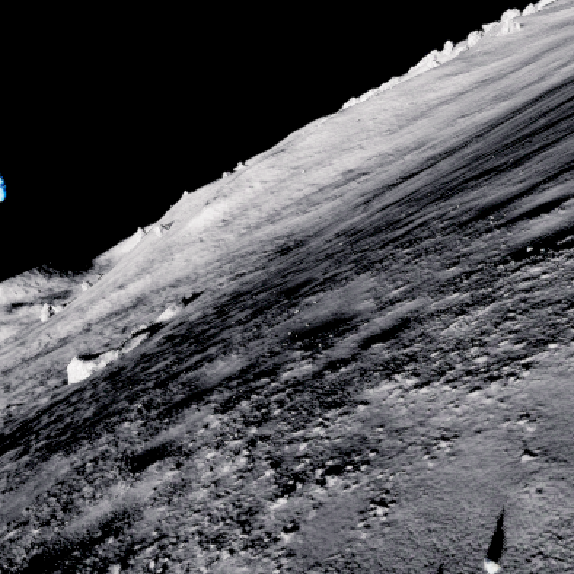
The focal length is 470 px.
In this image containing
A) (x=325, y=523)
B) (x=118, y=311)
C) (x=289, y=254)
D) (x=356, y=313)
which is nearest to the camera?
(x=325, y=523)

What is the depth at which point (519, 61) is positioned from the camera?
5841cm

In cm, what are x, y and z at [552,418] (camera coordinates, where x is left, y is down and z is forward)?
(-97, 48, 158)

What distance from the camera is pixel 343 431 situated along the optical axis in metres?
2.45

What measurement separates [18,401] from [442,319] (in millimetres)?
36980

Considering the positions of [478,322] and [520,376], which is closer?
[520,376]

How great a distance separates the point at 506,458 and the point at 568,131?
752cm

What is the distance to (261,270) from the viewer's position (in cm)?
2555

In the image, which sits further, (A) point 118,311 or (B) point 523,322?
(A) point 118,311

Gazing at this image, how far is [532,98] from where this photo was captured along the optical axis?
108 ft

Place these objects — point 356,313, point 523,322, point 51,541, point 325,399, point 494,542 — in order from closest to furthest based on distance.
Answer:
point 494,542, point 523,322, point 325,399, point 51,541, point 356,313

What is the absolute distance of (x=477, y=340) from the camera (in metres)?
2.48

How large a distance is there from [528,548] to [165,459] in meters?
3.15

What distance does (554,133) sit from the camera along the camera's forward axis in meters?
8.03

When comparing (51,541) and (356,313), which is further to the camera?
(356,313)

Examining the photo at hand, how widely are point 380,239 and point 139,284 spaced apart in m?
62.1

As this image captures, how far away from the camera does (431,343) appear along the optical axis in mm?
2801

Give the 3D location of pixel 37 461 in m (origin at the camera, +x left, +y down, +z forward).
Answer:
(3.64, 2.59, 7.34)

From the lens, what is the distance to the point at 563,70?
3891cm

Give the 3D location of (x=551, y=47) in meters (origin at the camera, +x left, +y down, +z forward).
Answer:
(-33.53, -30.34, 56.07)

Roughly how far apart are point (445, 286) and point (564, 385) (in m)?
2.00

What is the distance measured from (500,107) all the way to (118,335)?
37.2m

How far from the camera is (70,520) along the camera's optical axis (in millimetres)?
3801
